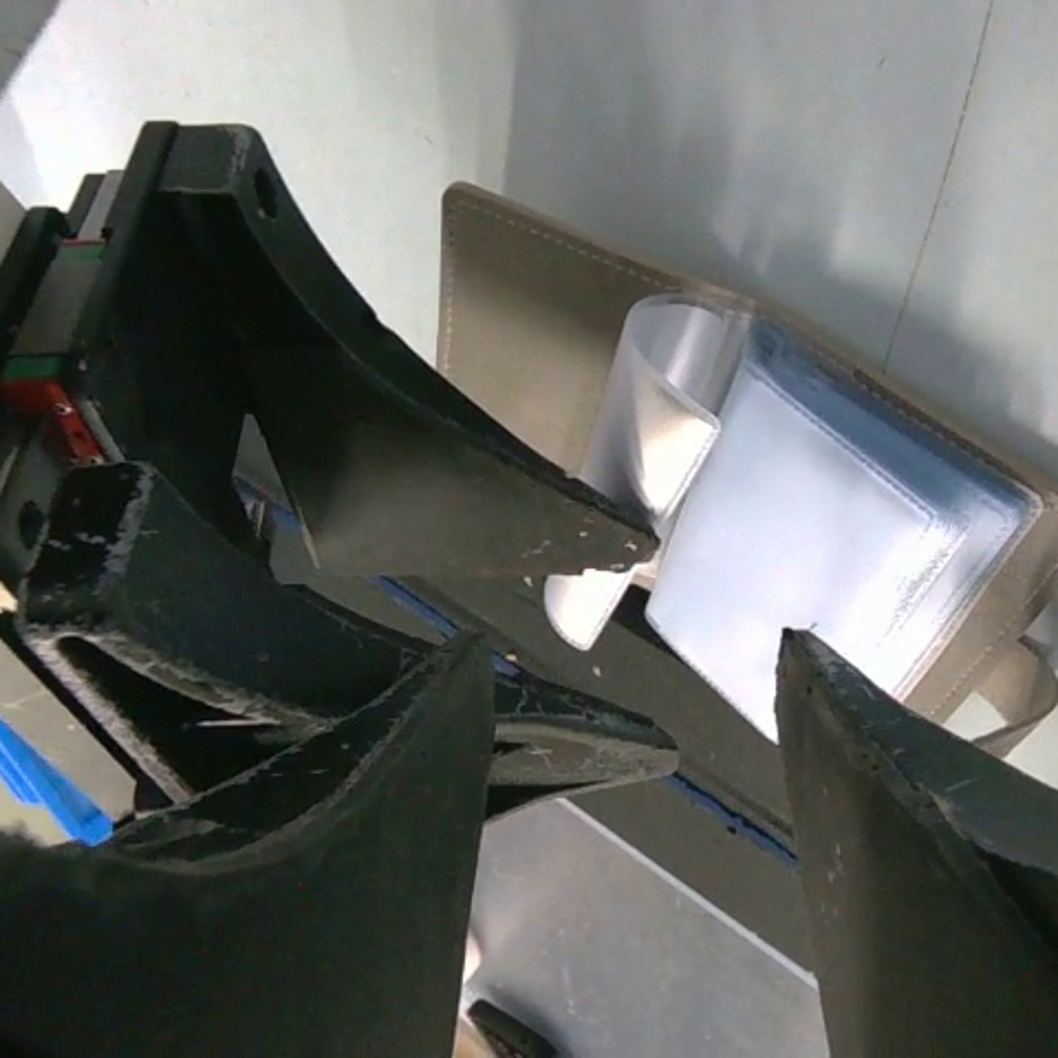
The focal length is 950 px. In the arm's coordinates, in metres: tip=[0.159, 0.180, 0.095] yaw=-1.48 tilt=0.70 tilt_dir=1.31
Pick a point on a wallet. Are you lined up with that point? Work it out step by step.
Wallet: pixel (543, 287)
Going straight down, the gripper lands at: (862, 441)
Error right in the image ≈ -0.093 m
Error up in the image ≈ 0.007 m
Image right, in the arm's axes = (cos(yaw), sin(yaw)) = (cos(-1.48), sin(-1.48)) = (0.091, -0.996)
Image up, in the arm's axes = (-sin(yaw), cos(yaw)) = (0.996, 0.091)
Move = error right × image right + error up × image up = -0.093 × (0.091, -0.996) + 0.007 × (0.996, 0.091) = (-0.001, 0.093) m
Target = tip + move = (0.159, 0.180) + (-0.001, 0.093) = (0.158, 0.273) m
Distance to move = √((-0.001)² + 0.093²) = 0.093 m
Lined up (within 0.02 m)? 0.093 ≥ 0.02, so no
